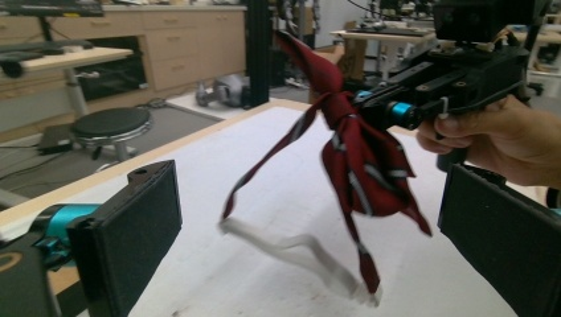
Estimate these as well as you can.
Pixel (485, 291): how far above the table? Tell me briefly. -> Measured up from the table, pixel (485, 291) is at 0 millimetres.
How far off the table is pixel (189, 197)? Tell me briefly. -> Pixel (189, 197) is 0 millimetres above the table.
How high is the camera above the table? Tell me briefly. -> The lens's height over the table is 225 millimetres.
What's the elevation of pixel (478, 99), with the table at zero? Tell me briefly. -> Measured up from the table, pixel (478, 99) is at 167 millimetres.
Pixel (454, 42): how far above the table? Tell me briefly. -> Measured up from the table, pixel (454, 42) is at 196 millimetres.
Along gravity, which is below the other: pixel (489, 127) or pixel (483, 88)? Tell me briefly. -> Of pixel (489, 127) and pixel (483, 88), pixel (489, 127) is lower.
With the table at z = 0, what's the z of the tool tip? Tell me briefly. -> The tool tip's height over the table is 163 millimetres.
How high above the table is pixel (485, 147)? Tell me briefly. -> Relative to the table, the height of pixel (485, 147) is 114 millimetres.
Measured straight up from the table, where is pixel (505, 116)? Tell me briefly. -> Relative to the table, the height of pixel (505, 116) is 153 millimetres.
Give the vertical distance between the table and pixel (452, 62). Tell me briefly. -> Pixel (452, 62) is 184 millimetres above the table.
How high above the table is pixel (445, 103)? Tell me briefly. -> Measured up from the table, pixel (445, 103) is at 166 millimetres.
